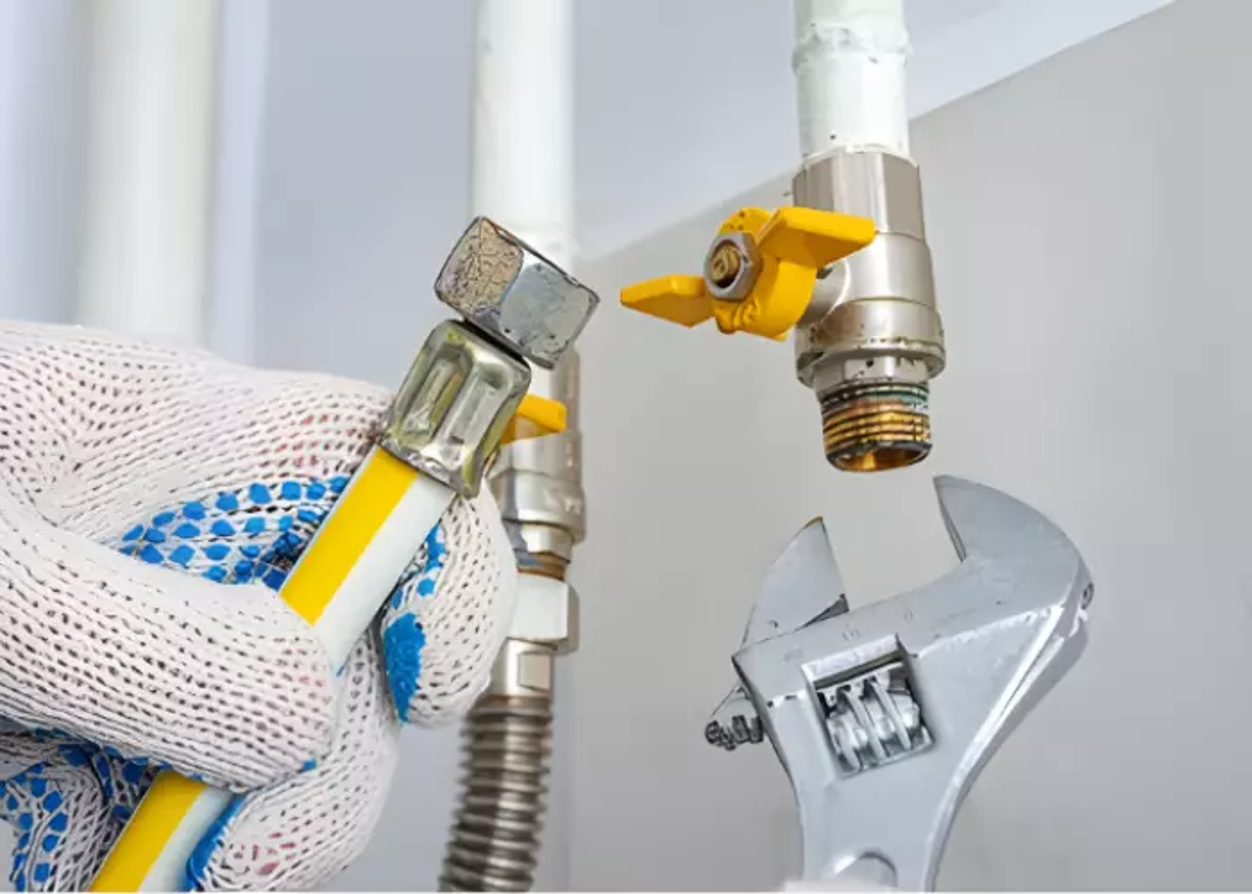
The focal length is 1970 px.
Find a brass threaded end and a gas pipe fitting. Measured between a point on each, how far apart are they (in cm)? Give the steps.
Brass threaded end: at (877, 426), depth ≈ 39.0 cm
Gas pipe fitting: at (871, 313), depth ≈ 39.5 cm
Difference across the image ≈ 2.3 cm
Depth difference = 39.5 - 39.0 = 0.5 cm
Total distance = sqrt(difference across the image^2 + depth difference^2) = sqrt(2.3^2 + 0.5^2) = 2.4 cm
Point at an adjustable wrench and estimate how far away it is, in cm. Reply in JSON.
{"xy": [905, 682], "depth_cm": 34.4}
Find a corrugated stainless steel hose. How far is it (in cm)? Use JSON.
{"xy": [501, 796], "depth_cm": 44.6}
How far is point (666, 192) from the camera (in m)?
0.587
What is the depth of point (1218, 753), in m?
0.424
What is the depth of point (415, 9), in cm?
55.6
